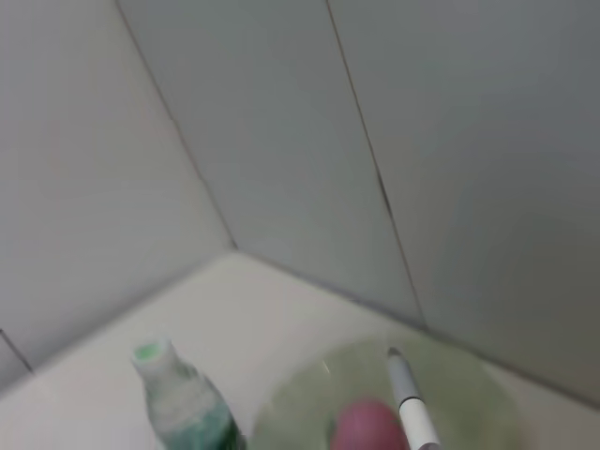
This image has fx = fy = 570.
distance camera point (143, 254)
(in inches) 34.2 in
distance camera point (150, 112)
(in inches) 32.0 in
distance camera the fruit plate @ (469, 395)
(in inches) 18.9 in
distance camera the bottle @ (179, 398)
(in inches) 17.6 in
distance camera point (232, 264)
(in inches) 35.0 in
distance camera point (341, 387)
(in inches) 21.1 in
